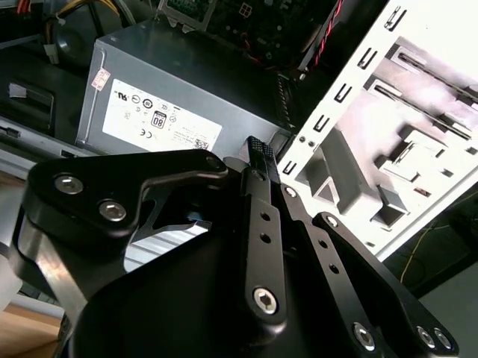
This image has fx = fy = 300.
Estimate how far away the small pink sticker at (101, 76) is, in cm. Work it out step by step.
Real span: about 1.4 cm
Endpoints: (95, 88), (105, 70)
Span in pixels = sqrt((105 - 95)^2 + (88 - 70)^2) = 21 px
Depth = focal length * real span / span in pixels = 300 * 1.4 / 21 = 20.0 cm
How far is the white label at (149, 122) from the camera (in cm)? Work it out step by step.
Real span: about 7.7 cm
Endpoints: (108, 105), (211, 149)
Span in pixels = sqrt((211 - 108)^2 + (149 - 105)^2) = 112 px
Depth = focal length * real span / span in pixels = 300 * 7.7 / 112 = 20.6 cm
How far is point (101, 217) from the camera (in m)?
0.069
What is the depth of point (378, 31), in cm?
15.5
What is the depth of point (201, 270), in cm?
7.4
